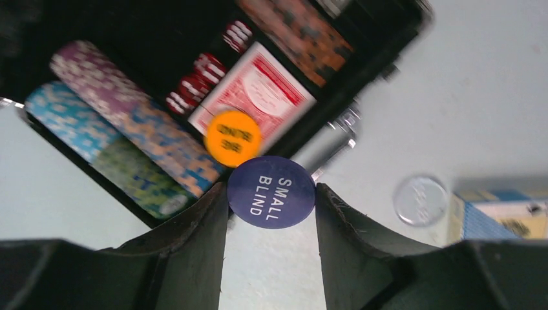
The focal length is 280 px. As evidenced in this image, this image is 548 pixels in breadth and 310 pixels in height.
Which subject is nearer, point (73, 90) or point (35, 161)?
point (73, 90)

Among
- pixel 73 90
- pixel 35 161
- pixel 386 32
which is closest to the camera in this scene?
pixel 386 32

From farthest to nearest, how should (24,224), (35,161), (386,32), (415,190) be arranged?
(24,224) → (35,161) → (415,190) → (386,32)

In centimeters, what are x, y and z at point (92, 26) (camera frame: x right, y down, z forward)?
(-14.8, -10.5, 22.2)

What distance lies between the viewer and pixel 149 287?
55 millimetres

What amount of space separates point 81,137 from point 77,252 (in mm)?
240

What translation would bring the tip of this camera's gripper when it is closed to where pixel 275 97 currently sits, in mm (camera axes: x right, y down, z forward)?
(2, -67, 82)

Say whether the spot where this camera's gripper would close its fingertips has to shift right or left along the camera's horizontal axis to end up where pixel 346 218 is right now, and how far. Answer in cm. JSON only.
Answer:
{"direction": "right", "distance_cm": 2.6}

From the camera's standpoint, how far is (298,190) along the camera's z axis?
0.143 m

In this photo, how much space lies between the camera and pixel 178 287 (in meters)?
0.066

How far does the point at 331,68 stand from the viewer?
0.684ft

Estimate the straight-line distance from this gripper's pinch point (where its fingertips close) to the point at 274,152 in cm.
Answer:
9.5

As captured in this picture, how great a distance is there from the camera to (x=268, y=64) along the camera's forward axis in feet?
0.741

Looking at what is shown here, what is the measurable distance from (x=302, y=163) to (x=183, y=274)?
21.0 centimetres

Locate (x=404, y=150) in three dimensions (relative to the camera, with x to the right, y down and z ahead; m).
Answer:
(0.123, -0.005, 0.263)

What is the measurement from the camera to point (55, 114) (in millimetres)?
229

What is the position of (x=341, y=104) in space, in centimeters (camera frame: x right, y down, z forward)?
(5.2, -4.0, 21.9)

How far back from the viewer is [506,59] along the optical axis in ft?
0.776

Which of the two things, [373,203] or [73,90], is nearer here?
[73,90]

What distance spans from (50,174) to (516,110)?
46.6cm

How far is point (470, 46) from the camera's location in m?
0.236

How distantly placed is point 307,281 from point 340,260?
0.246 m

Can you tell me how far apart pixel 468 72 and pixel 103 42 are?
0.317m

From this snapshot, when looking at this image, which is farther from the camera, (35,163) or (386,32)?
(35,163)

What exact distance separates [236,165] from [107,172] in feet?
0.364

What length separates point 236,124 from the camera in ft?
0.779

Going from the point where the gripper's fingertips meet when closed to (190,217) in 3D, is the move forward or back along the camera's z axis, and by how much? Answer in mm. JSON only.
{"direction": "back", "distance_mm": 53}
